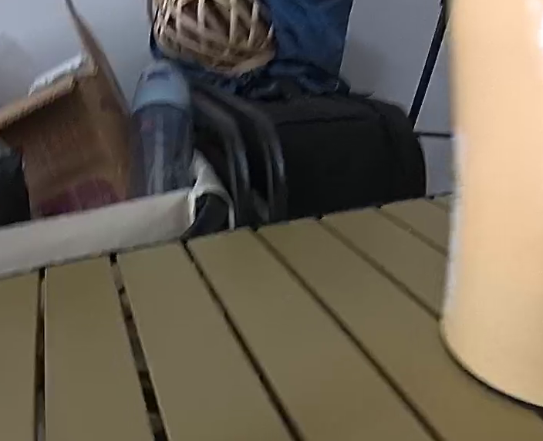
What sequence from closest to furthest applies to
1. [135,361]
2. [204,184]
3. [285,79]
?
[135,361] < [204,184] < [285,79]

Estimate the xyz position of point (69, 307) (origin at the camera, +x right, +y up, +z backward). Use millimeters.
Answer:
(-140, -59, -378)

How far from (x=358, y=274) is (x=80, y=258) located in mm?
227

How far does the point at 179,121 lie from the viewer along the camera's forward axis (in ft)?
2.008

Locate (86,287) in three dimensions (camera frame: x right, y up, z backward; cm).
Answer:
(-13.6, -4.8, -40.5)

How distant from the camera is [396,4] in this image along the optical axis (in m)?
1.069

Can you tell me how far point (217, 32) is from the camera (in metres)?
0.836

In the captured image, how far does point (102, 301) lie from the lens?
0.383 meters

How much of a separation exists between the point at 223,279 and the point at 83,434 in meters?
0.169

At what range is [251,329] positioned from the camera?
1.099 ft

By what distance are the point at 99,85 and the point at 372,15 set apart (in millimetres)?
638

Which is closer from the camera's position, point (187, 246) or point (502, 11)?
point (502, 11)

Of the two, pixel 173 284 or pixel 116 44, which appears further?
pixel 116 44

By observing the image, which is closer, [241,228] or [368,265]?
[368,265]

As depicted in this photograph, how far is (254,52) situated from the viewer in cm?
85.3

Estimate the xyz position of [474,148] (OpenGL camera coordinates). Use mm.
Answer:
(95, 36, -256)

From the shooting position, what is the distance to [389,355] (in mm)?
303

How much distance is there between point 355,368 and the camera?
0.294m

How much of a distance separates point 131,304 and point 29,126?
294 mm

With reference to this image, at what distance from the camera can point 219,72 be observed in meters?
0.857

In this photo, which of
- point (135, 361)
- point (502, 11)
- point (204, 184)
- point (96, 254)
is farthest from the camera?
point (204, 184)

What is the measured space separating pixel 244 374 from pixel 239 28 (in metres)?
0.659

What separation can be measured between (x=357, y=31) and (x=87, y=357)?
90.7cm
